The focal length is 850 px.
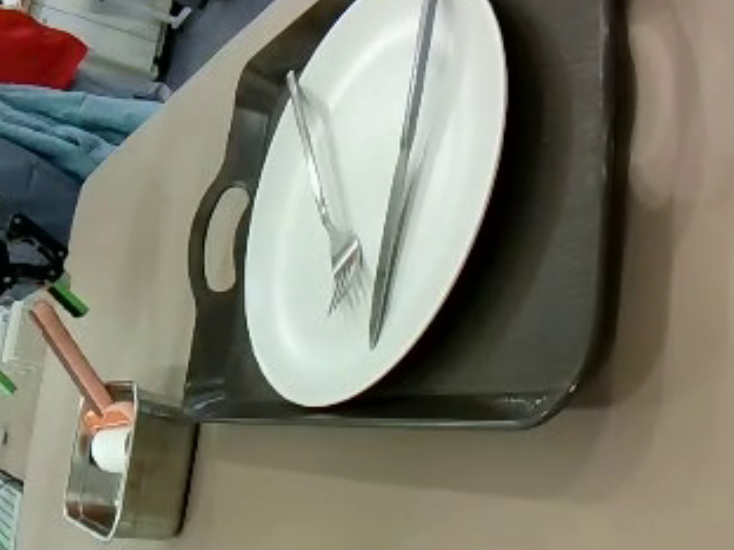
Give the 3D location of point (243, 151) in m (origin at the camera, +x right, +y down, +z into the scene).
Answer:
(-0.093, -0.096, 0.651)

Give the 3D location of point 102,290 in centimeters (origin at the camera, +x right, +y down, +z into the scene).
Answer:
(-32.5, 1.6, 102.0)

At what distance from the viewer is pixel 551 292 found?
0.356m

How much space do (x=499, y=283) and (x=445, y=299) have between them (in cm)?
2.6

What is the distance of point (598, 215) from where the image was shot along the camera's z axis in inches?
12.78

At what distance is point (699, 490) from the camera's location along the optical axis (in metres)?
0.270

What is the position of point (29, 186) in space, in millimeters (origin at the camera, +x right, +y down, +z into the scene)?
(-730, -204, 1761)

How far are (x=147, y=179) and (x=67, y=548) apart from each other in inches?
17.10

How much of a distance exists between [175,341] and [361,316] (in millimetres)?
329

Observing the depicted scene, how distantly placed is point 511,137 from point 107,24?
4244mm

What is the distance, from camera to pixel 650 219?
12.70 inches

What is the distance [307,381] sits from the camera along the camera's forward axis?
47.3cm

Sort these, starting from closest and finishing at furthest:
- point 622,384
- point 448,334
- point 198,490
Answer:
point 622,384 < point 448,334 < point 198,490

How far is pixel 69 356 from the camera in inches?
26.56

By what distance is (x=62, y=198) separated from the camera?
1.817 metres

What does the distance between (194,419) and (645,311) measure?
368mm

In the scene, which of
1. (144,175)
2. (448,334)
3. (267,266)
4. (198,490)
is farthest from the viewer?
(144,175)

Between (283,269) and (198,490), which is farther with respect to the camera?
(198,490)

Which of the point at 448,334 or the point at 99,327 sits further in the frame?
the point at 99,327

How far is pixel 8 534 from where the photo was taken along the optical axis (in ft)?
6.864

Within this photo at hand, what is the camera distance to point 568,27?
38.2 cm

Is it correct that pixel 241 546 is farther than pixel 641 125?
Yes

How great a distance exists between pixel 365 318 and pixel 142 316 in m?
0.450
